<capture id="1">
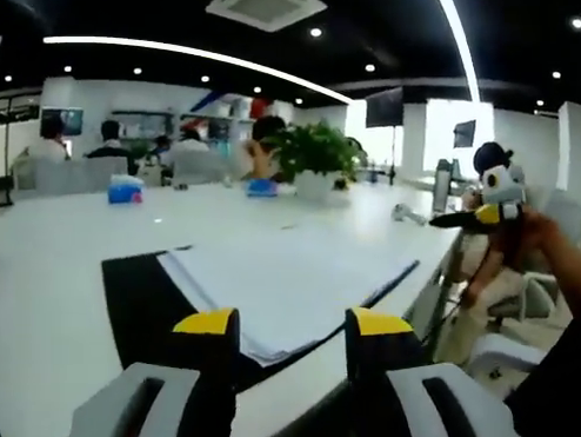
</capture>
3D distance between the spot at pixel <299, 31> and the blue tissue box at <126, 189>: 362.8cm
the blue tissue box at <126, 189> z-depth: 72.5cm
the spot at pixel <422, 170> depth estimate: 470.8cm
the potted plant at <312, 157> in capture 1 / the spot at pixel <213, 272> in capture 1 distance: 61.9cm
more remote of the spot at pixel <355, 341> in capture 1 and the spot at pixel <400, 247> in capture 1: the spot at pixel <400, 247> in capture 1
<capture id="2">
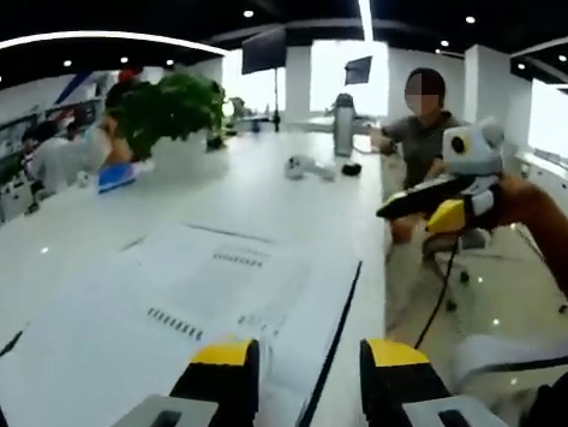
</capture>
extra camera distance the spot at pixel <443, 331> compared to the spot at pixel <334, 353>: 89.3cm
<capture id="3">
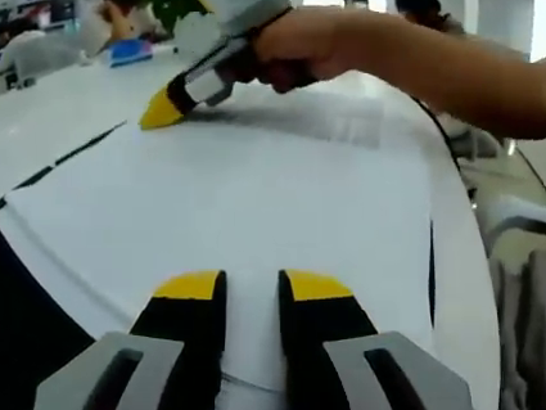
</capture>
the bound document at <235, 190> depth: 18.0cm
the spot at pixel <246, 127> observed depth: 25.8cm
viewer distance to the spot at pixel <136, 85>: 41.8cm
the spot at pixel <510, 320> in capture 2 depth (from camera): 99.1cm
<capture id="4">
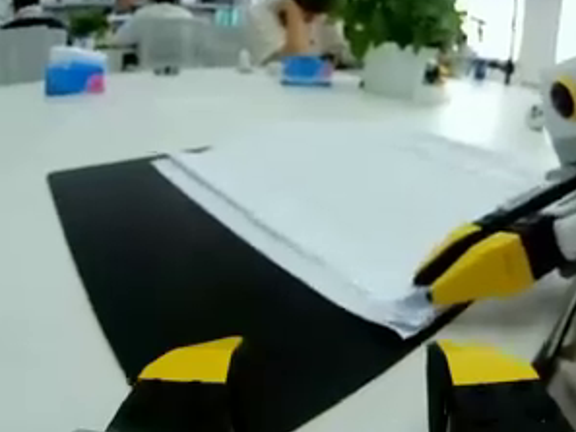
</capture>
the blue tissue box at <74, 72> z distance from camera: 71.5cm
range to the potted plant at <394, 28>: 77.4cm
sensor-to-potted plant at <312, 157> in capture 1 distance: 86.0cm
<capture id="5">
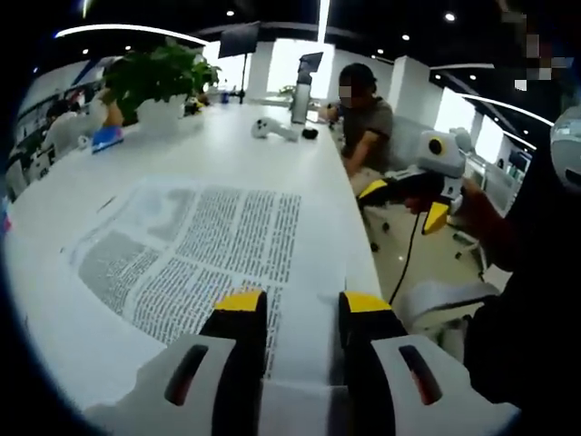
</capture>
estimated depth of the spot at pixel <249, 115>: 83.9cm
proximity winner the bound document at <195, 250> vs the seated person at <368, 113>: the bound document
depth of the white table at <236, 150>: 38.2cm
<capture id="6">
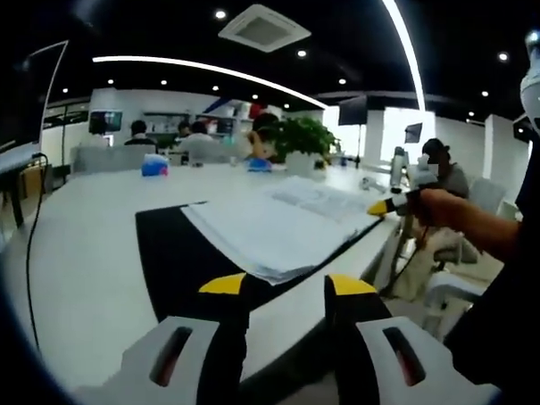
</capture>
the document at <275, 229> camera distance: 30.4cm
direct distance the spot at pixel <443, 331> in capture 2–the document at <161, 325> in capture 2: 140.9cm
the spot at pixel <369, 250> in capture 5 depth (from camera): 19.2cm
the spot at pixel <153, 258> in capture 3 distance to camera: 13.3cm
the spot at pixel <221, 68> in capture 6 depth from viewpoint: 318.6cm
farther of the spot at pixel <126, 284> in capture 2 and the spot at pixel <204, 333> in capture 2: the spot at pixel <126, 284> in capture 2
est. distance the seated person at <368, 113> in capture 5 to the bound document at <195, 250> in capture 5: 112.0cm
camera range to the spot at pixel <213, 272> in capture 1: 35.1cm
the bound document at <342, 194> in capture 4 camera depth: 32.6cm
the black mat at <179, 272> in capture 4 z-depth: 21.9cm
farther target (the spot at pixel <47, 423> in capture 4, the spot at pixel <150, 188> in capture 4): the spot at pixel <150, 188> in capture 4
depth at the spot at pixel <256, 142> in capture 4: 45.4cm
